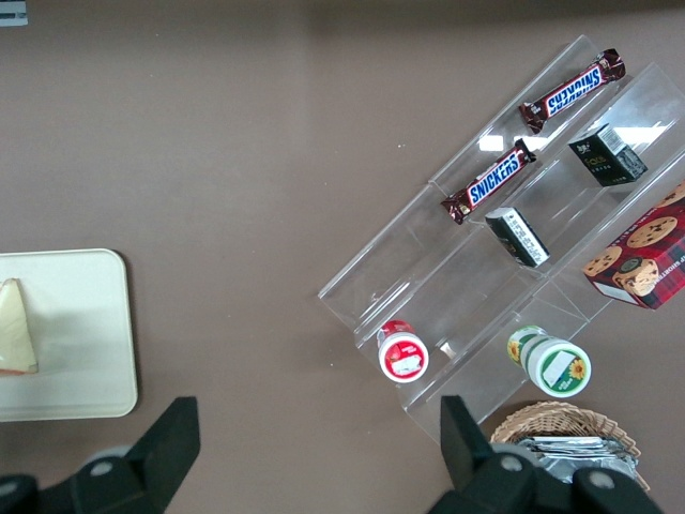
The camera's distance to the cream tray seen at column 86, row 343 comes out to 61.9 centimeters.
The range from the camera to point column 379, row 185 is 60.1 centimeters.
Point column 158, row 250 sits 60.7 centimeters from the camera.
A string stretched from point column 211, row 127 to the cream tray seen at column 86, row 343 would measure 35.9 centimeters.
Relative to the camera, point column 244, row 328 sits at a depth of 61.7 centimeters.
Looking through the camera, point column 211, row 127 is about 59.2 centimeters away.
